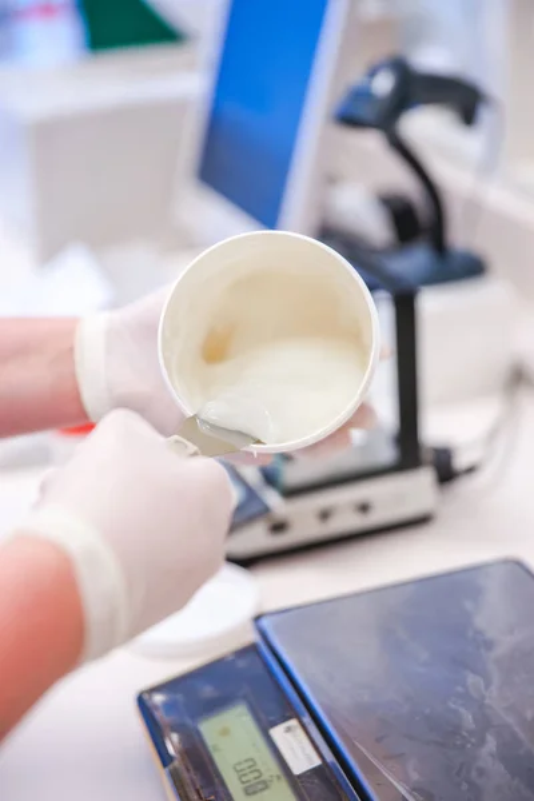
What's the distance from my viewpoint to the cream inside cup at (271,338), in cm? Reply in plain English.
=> Close to 74.0 centimetres.
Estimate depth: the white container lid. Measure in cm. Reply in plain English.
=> 83.3 centimetres or so.
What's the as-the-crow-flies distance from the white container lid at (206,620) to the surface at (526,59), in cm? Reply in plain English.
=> Roughly 57.3 centimetres.
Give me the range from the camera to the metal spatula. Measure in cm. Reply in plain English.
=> It's 67.8 centimetres away.
